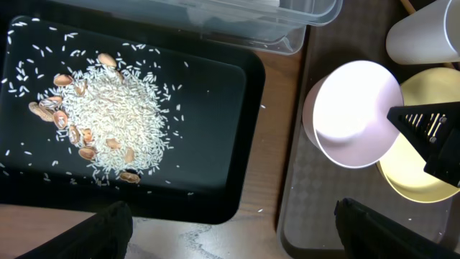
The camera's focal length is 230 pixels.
[request] For the quickest grab of the yellow plate located at (432, 87), should the gripper parked at the left or right edge of the picture be used?
(A) left
(B) right
[reply] B
[request] For the quickest grab of the yellow plate located at (432, 87), should the gripper parked at the right or left edge of the picture be used?
(A) right
(B) left
[reply] A
